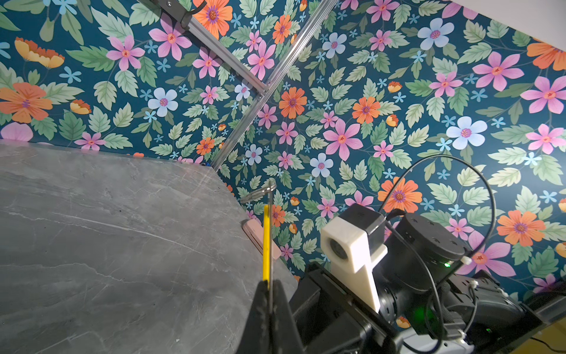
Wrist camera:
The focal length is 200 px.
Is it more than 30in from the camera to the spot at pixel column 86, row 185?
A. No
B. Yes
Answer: A.
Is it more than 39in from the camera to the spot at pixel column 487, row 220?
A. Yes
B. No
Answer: B.
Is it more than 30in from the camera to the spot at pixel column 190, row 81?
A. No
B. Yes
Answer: A.
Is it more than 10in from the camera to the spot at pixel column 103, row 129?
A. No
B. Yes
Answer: B.
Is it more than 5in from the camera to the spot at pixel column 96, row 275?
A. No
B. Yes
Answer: B.
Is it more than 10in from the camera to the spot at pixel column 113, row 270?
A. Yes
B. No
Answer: A.
